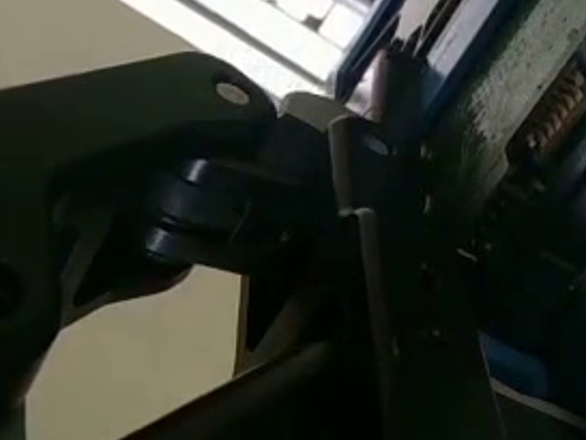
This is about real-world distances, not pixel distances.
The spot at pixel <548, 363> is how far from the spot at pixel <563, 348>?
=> 0.4 cm.
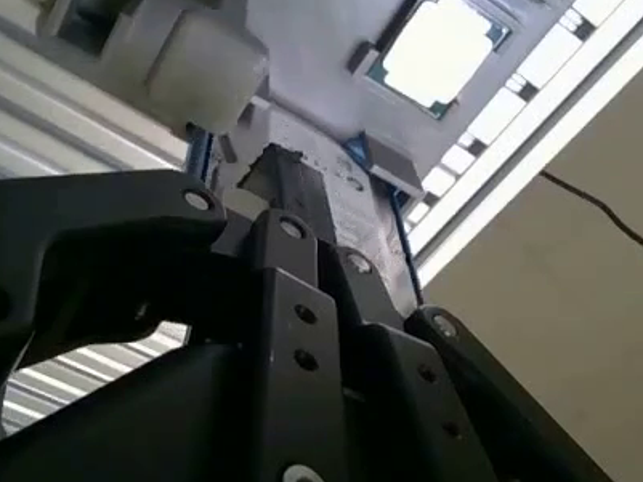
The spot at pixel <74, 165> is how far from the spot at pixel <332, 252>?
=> 26.9 cm.
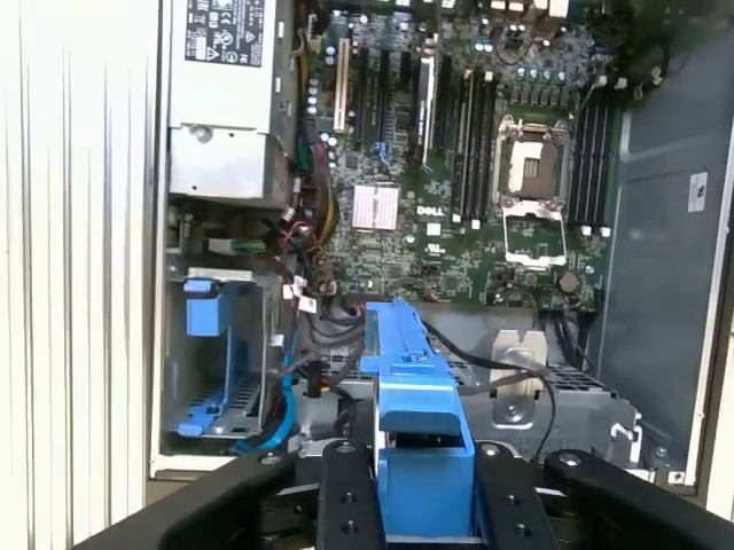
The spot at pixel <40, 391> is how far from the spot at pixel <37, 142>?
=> 26.7 cm.
